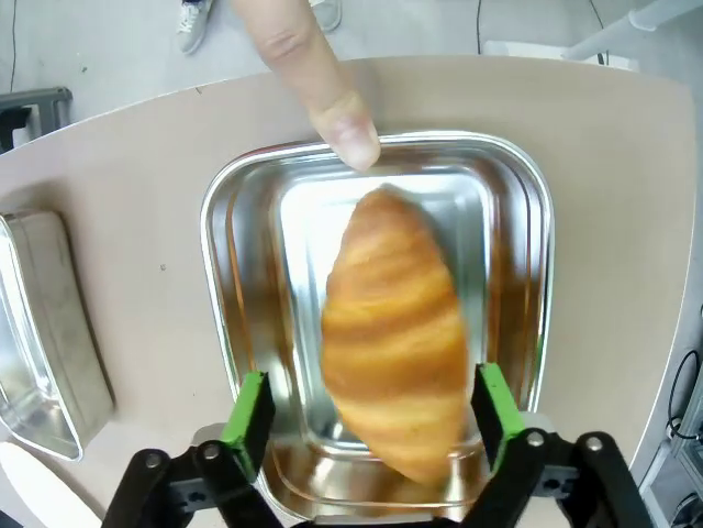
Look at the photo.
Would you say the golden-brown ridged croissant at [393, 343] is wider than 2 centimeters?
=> yes
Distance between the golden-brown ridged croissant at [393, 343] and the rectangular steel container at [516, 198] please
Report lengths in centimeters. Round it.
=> Around 7 centimeters, point to point.
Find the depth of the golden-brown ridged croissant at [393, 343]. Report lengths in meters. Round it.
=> About 0.15 meters from the camera.
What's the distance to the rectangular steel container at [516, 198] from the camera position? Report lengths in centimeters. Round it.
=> Maybe 15 centimeters.
